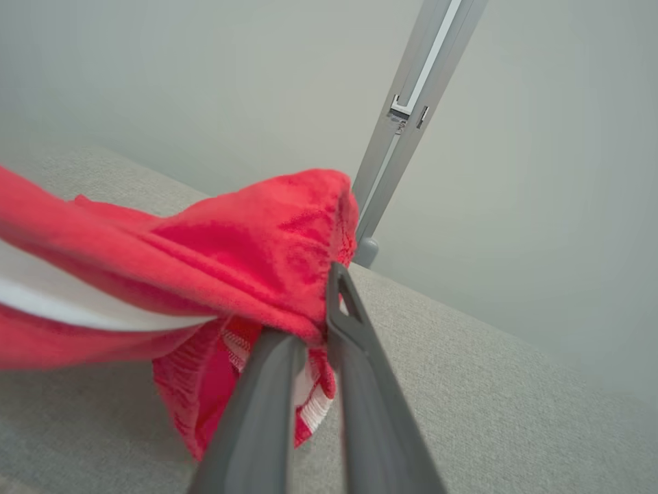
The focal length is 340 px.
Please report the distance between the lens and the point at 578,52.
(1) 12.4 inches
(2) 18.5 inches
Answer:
(2)
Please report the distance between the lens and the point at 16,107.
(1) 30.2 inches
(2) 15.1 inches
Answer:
(1)
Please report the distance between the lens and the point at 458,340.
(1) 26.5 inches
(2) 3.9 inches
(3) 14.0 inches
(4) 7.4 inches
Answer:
(3)
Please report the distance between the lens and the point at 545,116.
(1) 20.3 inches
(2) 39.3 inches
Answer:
(1)
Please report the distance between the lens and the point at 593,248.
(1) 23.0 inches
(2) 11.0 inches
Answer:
(1)
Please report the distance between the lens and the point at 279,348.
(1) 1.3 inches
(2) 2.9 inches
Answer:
(2)
